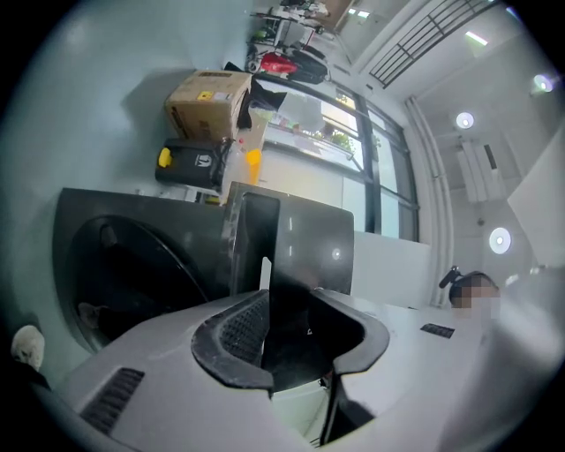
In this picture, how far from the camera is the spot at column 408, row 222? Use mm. 2456
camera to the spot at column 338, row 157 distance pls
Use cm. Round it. 189
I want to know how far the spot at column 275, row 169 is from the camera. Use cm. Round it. 160
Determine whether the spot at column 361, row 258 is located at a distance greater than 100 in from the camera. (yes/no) no
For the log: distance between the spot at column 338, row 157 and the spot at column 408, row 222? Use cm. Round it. 232
